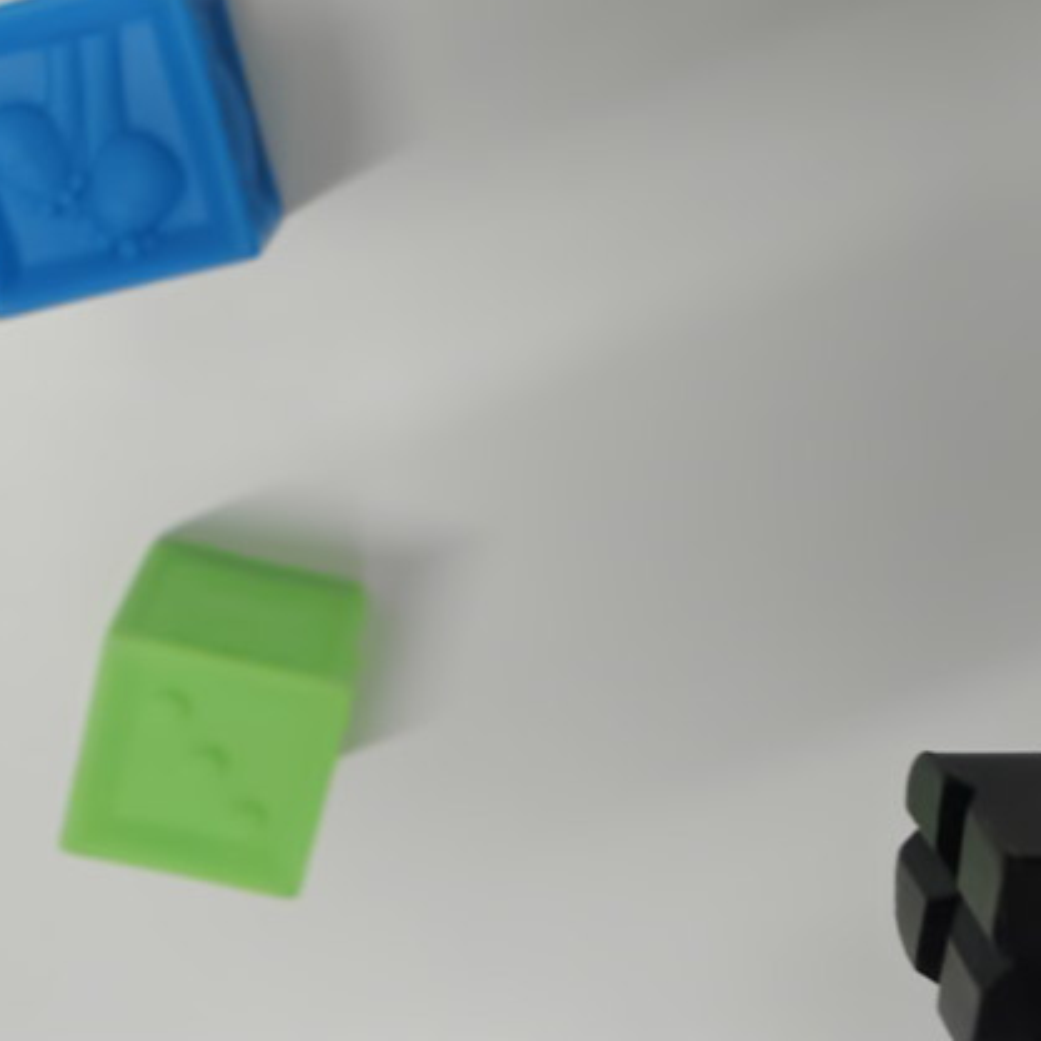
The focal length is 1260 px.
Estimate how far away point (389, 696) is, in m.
0.326
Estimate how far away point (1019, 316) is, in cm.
29.7
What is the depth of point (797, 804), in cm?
33.7
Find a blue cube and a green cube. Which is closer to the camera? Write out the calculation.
Blue cube: at (88, 113), depth ~ 23.4 cm
Green cube: at (221, 704), depth ~ 26.7 cm
Compare the depths: 23.4 < 26.7
Answer: blue cube
